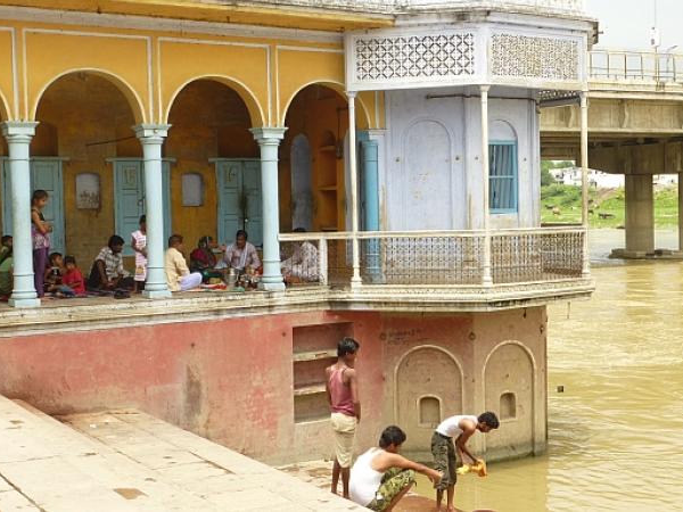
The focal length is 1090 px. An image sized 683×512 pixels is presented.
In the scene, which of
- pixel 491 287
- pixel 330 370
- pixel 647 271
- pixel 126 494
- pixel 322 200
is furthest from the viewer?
pixel 647 271

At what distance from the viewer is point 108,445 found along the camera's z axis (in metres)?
10.3

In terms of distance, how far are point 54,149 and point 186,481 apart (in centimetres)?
694

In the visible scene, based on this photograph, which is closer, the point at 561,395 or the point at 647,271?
the point at 561,395

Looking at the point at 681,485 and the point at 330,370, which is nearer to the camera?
the point at 330,370

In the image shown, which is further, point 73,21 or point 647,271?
point 647,271

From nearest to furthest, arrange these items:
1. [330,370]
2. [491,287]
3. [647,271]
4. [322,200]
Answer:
[330,370]
[491,287]
[322,200]
[647,271]

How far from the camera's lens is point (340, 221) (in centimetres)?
1544

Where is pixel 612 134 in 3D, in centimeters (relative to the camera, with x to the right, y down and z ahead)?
(849, -379, 3403)

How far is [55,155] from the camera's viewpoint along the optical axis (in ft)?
48.7

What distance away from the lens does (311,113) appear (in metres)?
15.9

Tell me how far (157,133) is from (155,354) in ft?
8.31

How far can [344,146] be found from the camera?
15111mm

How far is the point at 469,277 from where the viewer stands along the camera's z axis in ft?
45.3

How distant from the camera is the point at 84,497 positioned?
631 cm

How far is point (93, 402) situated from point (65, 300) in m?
1.37

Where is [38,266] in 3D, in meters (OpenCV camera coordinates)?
(-3.51, 0.13, 12.72)

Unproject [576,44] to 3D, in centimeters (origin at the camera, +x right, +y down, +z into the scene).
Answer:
(307, -276, 1421)

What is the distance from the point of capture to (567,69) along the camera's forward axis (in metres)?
14.1

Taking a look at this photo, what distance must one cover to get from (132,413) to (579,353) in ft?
44.0

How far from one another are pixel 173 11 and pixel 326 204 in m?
4.38

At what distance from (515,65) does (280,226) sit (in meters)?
4.57

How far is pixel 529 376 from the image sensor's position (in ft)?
47.2
